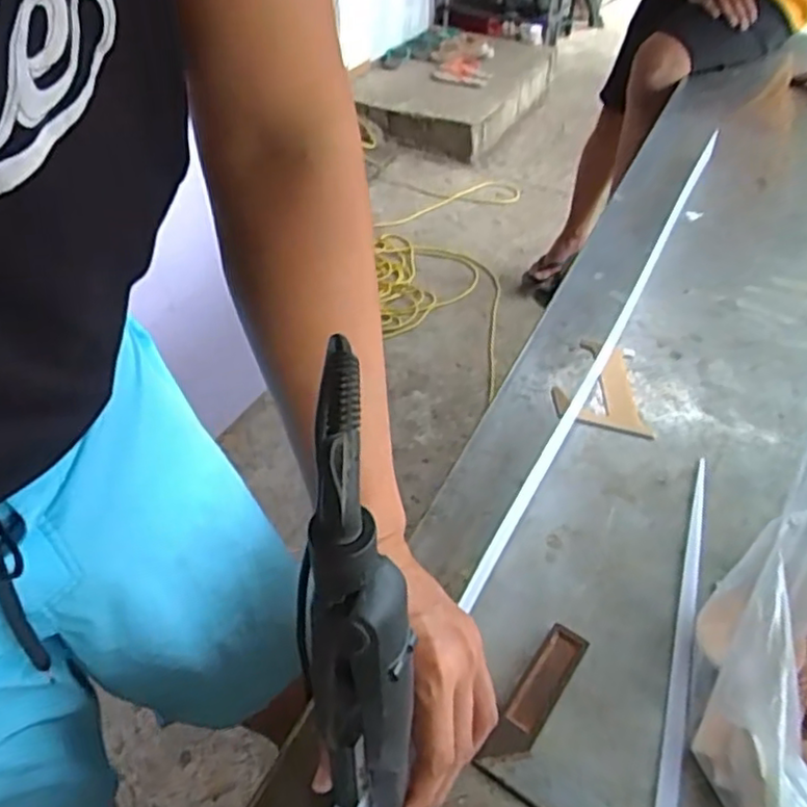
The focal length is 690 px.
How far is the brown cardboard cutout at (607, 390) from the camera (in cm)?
68.3
